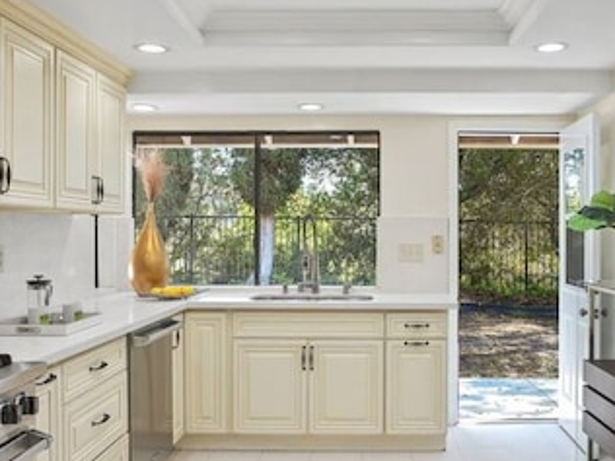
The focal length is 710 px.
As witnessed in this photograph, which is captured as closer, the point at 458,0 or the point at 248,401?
the point at 458,0

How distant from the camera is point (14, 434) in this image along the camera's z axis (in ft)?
6.57

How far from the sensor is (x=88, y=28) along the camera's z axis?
3230 mm

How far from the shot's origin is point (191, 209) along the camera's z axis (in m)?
5.05

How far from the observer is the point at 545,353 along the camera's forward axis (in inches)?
287

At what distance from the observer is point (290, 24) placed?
3513 mm

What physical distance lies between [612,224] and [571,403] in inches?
67.4

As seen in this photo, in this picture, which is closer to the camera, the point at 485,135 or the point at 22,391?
the point at 22,391

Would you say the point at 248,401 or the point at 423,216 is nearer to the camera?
the point at 248,401

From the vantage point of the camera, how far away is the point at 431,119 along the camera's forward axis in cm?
495

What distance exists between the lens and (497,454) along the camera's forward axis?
13.7 feet

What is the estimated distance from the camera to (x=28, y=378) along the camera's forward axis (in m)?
2.09

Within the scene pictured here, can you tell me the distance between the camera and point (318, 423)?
4.14 metres

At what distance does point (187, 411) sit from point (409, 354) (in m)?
1.35

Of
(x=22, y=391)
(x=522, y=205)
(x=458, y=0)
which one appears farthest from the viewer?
(x=522, y=205)

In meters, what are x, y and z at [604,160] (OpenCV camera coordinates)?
(1.75, -0.41, 4.29)

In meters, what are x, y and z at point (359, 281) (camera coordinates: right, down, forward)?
(0.36, 0.36, 5.01)

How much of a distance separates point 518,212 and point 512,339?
4.52ft

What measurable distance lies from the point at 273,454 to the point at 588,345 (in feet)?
6.11

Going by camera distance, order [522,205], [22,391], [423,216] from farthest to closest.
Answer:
1. [522,205]
2. [423,216]
3. [22,391]

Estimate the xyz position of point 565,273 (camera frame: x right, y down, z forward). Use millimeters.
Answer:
(1669, 282, 4687)

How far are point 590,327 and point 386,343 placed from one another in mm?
1192

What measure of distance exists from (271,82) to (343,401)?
1911mm
